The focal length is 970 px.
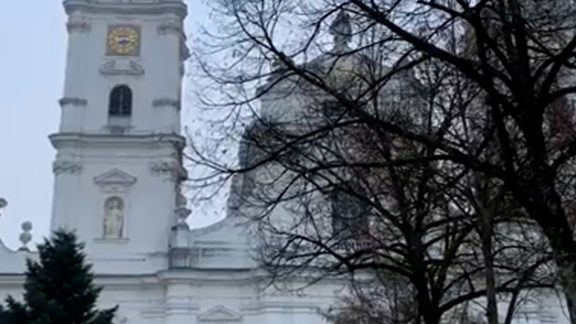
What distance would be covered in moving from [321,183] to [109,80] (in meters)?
33.3

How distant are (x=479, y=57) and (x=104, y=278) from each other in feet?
117

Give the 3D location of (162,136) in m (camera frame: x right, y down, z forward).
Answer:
(-3.70, -0.75, 28.56)

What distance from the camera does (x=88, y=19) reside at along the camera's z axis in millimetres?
49488

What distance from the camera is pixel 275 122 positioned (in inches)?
540

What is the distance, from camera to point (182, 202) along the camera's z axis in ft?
154

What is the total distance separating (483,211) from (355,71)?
3.12m

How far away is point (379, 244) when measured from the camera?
1789 centimetres

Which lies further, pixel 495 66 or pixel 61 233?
pixel 61 233

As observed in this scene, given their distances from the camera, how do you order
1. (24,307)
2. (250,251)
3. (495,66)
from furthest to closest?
1. (250,251)
2. (24,307)
3. (495,66)

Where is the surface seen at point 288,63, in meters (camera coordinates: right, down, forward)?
(0.01, -1.26, 12.37)

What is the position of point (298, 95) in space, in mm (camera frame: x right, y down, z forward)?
(168, -1041, 15125)

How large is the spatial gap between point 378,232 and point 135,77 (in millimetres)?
31253

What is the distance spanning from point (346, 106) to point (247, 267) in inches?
1369

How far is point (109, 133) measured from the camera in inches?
1859

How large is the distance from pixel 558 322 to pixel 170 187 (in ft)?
65.4

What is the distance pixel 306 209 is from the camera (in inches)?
613

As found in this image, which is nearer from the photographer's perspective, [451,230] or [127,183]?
[451,230]

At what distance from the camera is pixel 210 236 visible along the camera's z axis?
47.2 m

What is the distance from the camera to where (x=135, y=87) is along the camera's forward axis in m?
48.5

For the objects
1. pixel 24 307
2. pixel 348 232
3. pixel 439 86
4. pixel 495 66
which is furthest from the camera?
pixel 24 307

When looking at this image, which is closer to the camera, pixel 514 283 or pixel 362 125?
pixel 362 125

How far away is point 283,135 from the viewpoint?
1331 centimetres
